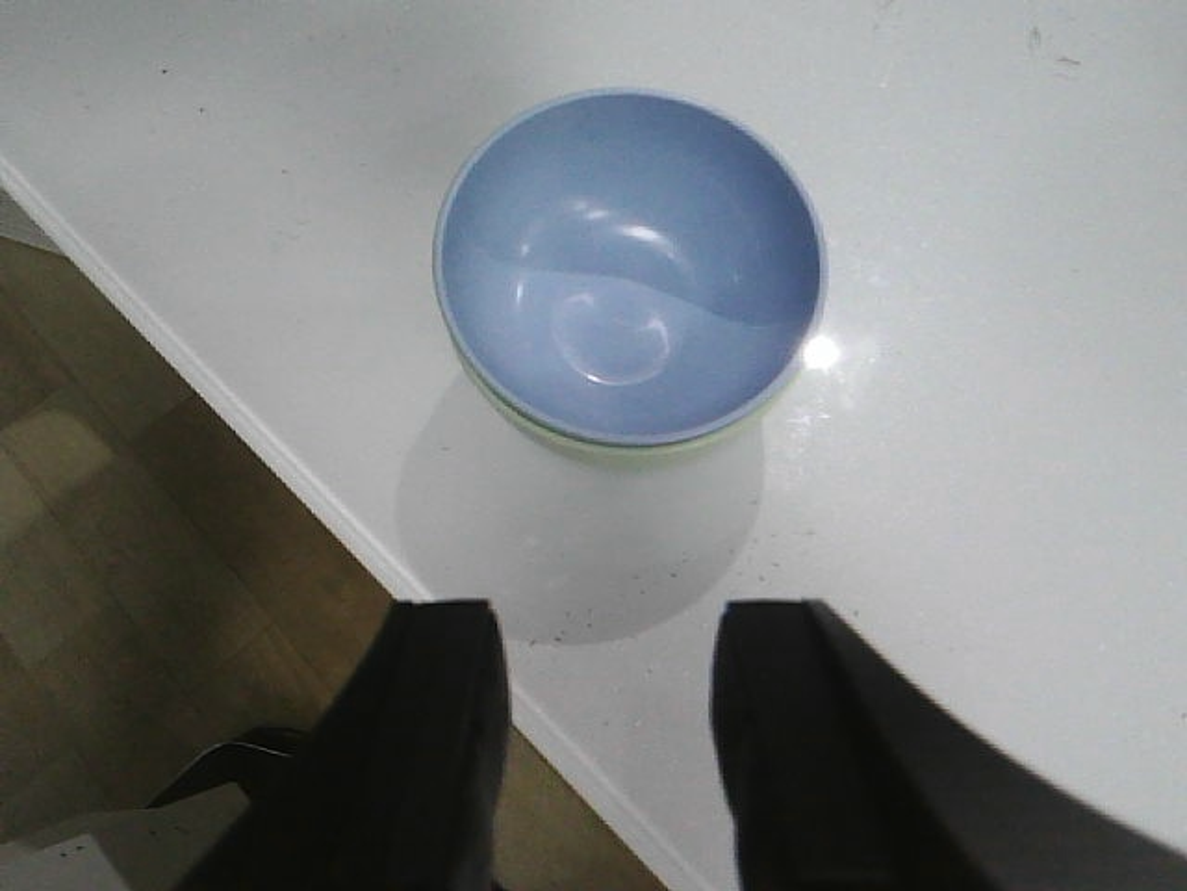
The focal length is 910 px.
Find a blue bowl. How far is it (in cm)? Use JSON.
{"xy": [627, 260], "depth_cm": 38.1}
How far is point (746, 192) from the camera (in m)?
0.344
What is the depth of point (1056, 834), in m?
0.072
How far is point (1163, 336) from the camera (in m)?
0.394
